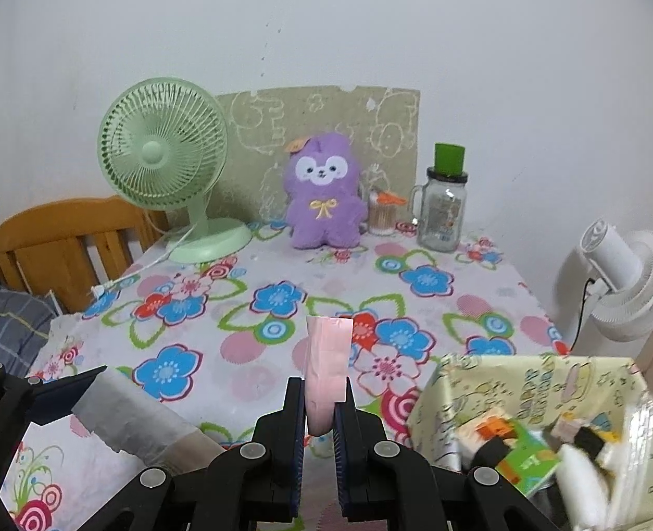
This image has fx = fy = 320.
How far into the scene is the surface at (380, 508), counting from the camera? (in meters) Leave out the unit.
0.060
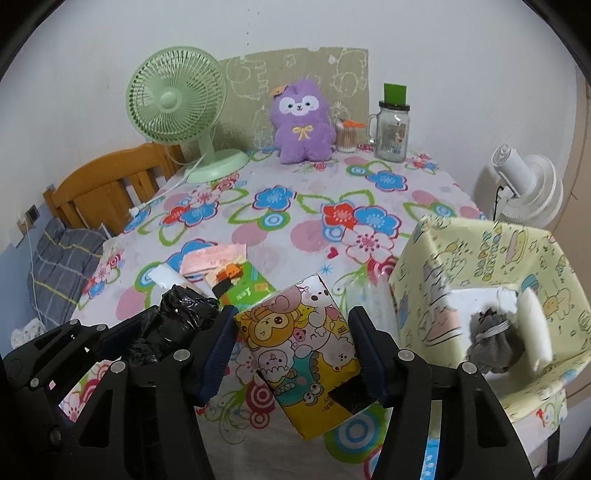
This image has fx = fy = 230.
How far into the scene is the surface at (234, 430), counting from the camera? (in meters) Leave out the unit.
0.143
